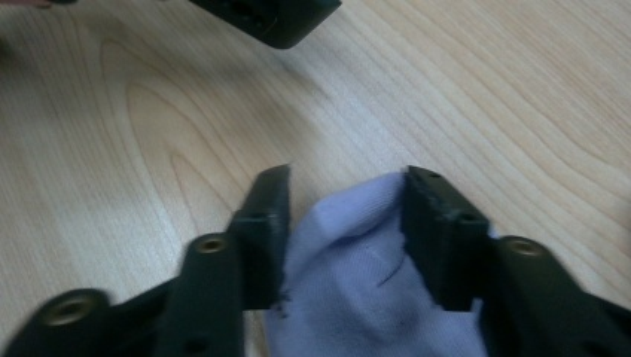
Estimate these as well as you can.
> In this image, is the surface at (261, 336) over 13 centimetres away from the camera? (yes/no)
No
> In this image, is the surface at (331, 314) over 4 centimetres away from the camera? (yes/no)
Yes
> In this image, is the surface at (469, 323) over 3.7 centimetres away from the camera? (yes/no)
Yes
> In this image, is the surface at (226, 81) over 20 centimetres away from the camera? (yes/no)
No
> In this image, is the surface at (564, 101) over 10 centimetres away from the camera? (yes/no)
Yes
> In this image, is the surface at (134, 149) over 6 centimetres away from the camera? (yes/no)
Yes
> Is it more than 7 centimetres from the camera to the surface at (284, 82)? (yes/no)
Yes
